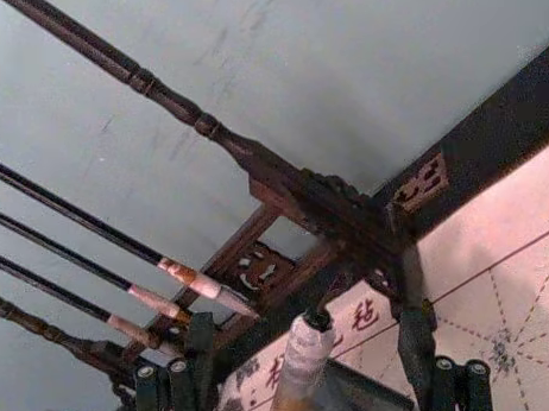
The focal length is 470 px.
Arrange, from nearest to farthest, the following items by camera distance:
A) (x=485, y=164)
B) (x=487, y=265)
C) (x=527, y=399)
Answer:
(x=527, y=399)
(x=487, y=265)
(x=485, y=164)

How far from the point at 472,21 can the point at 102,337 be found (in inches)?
22.05

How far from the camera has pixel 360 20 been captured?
31.2 centimetres

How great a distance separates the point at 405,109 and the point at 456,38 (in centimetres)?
6.3

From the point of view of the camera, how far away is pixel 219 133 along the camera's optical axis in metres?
0.252

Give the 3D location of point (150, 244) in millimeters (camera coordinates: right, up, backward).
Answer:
(-127, -39, -485)

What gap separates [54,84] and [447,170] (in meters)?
0.314

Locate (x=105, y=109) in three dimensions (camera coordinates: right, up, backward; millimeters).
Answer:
(-140, 80, -387)

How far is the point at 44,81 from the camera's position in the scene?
1.233 feet

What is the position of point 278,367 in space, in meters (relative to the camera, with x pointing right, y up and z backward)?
(0.004, -0.130, -0.384)

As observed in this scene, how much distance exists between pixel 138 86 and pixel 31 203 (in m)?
0.294

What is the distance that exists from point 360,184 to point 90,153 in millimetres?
240

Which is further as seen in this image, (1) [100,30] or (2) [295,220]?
(1) [100,30]

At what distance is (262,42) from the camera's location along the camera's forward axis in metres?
0.331

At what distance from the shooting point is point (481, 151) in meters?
0.304

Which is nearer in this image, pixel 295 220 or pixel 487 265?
pixel 487 265

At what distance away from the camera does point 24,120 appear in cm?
40.4

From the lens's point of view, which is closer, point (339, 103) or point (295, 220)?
point (295, 220)

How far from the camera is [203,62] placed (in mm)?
347

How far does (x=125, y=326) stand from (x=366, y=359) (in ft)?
0.580

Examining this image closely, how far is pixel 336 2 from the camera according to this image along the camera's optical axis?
0.307m

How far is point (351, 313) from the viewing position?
334 mm

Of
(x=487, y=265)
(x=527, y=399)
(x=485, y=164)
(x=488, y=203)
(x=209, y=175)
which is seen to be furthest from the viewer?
(x=209, y=175)
